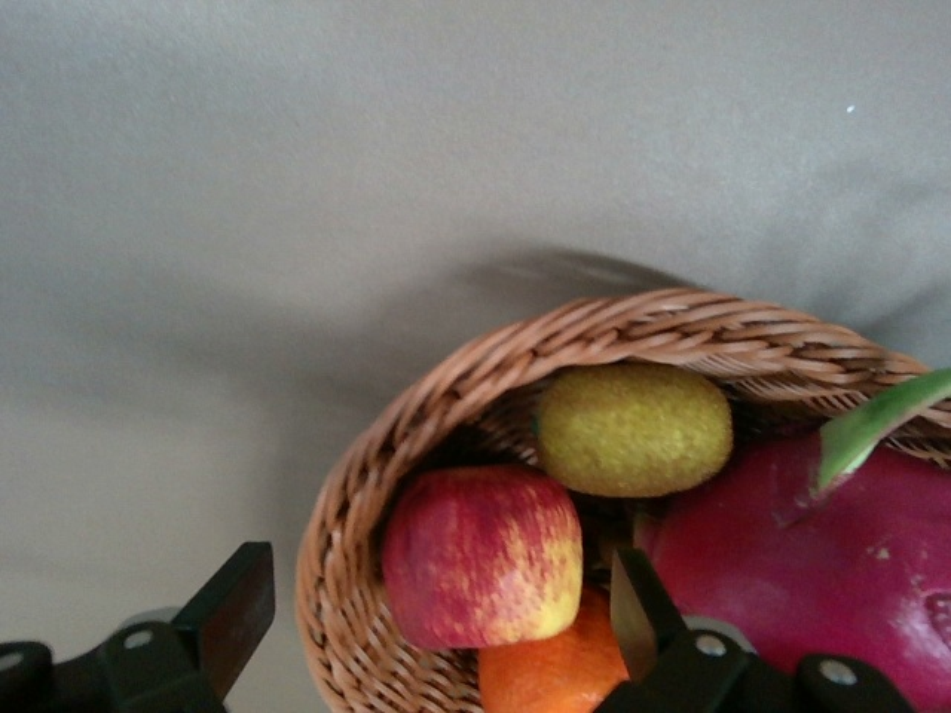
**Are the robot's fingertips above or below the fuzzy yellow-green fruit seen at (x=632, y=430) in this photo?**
below

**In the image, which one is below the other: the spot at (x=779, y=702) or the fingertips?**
the spot at (x=779, y=702)

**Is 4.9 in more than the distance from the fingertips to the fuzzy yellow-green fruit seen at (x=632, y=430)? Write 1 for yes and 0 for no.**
1

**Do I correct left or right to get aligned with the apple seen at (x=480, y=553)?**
right

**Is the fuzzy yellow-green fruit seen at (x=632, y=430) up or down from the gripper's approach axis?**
up

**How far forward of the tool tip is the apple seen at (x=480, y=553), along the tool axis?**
15 mm

